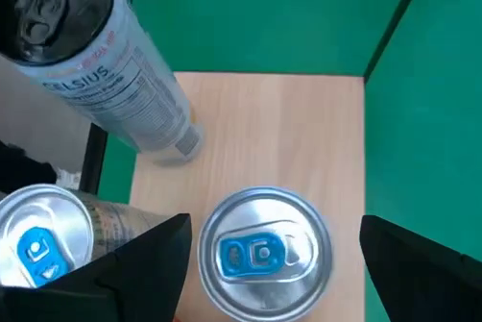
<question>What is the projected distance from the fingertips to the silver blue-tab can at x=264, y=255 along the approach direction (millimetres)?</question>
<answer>5 mm</answer>
